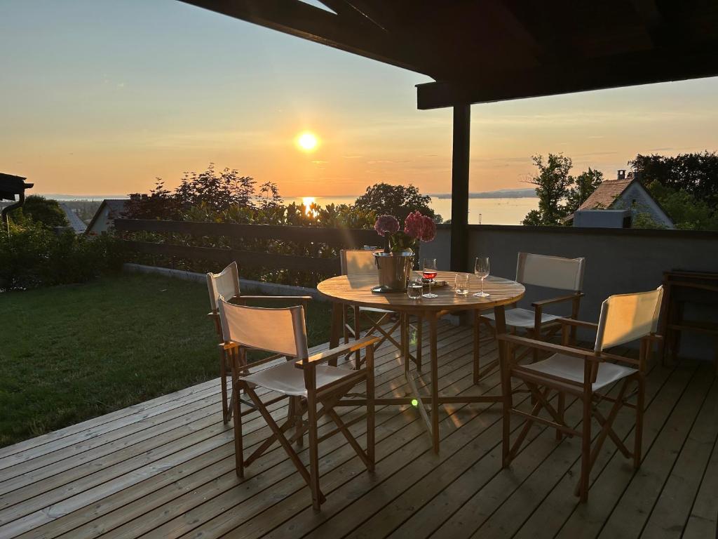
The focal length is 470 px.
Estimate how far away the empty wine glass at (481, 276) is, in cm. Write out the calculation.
Edges: (482, 257), (481, 297)
Actual size ≈ 24.6 cm
Size in the image = √((482 - 481)² + (297 - 257)²) = 40 px
Distance = focal length × actual size / size in the image = 470 × 24.6 / 40 = 289.1 cm
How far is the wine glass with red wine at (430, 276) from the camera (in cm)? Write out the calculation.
Edges: (429, 259), (429, 298)
Actual size ≈ 24.9 cm
Size in the image = 298 - 259 = 39 px
Distance = focal length × actual size / size in the image = 470 × 24.9 / 39 = 300.1 cm
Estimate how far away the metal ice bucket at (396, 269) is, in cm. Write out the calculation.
Edges: (393, 252), (393, 291)
Actual size ≈ 24.3 cm
Size in the image = 291 - 252 = 39 px
Distance = focal length × actual size / size in the image = 470 × 24.3 / 39 = 292.8 cm
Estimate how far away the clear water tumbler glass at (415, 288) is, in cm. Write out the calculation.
Edges: (415, 278), (415, 299)
Actual size ≈ 12.3 cm
Size in the image = 299 - 278 = 21 px
Distance = focal length × actual size / size in the image = 470 × 12.3 / 21 = 275.3 cm
